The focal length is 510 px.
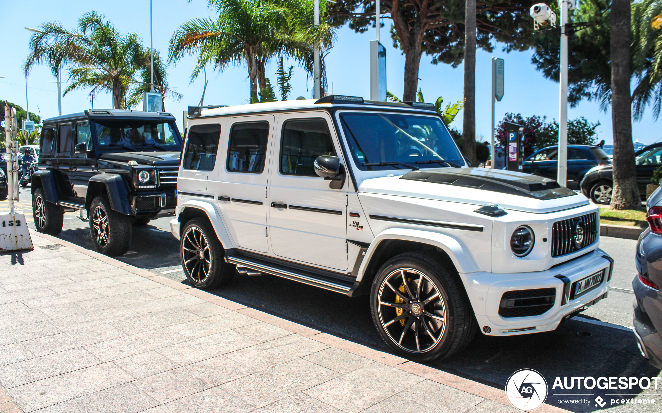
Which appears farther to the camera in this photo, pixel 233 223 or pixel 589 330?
pixel 233 223

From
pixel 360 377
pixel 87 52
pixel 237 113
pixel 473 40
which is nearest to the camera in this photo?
pixel 360 377

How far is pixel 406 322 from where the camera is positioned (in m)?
3.92

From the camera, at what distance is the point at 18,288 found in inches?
237

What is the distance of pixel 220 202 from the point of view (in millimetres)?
5613

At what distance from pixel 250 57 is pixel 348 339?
1617 centimetres

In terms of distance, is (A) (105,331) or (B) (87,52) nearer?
(A) (105,331)

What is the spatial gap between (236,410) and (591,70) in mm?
24661

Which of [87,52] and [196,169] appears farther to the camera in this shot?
[87,52]

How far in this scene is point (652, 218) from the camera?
3084 mm

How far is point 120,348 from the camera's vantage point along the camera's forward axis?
13.6ft

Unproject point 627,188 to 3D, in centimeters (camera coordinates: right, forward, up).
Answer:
(644, 1119, 39)

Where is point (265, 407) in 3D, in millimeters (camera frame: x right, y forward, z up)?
(-399, 3156, -1232)

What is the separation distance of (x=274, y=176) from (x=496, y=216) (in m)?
2.31

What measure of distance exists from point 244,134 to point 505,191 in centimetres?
283

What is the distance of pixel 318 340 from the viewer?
4305mm

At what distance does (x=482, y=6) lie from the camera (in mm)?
23000

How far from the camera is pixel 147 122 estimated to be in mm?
9266

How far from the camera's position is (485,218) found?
3422 millimetres

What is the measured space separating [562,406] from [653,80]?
1963 cm

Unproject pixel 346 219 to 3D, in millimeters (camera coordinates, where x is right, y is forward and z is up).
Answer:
(130, 4301, -111)

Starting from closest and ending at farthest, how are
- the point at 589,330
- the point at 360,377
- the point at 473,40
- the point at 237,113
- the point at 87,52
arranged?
the point at 360,377, the point at 589,330, the point at 237,113, the point at 473,40, the point at 87,52

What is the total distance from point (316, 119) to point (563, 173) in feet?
30.1
